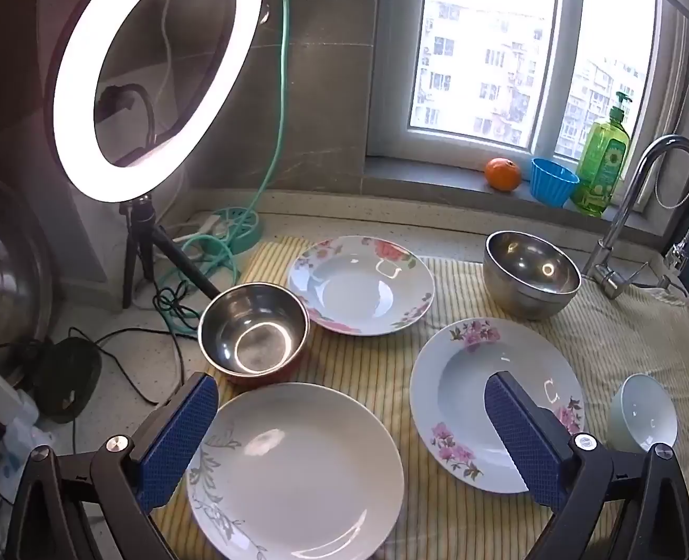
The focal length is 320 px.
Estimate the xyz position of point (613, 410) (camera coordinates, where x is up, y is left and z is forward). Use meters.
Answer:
(-0.145, -0.296, 0.241)

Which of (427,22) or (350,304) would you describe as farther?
(427,22)

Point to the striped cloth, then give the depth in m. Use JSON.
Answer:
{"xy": [622, 331], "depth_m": 0.370}

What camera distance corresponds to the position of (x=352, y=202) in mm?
591

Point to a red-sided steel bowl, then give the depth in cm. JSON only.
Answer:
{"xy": [254, 333], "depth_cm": 33.4}

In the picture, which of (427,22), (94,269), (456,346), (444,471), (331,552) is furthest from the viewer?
(427,22)

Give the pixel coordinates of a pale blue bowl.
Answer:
[645, 417]

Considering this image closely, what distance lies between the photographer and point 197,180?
1.964 feet

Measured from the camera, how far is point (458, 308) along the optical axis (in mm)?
402

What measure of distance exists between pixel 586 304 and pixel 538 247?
0.13 meters

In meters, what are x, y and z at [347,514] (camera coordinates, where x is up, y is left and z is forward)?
(-0.195, -0.001, 0.218)

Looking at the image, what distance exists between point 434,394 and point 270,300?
19.4cm

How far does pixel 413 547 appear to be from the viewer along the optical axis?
19.7 centimetres

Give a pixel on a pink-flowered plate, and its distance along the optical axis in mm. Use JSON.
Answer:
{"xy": [469, 378], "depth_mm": 315}

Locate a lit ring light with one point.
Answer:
[154, 63]

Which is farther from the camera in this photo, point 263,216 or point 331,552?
point 263,216

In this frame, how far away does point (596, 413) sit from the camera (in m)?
0.28

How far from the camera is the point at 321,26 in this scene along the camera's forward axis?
38.9 centimetres

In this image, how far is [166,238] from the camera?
1.124 feet

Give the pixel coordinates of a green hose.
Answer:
(280,89)

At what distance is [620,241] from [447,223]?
45.8 cm

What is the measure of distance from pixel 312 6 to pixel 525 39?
43.9cm

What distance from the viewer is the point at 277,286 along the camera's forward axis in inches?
13.22
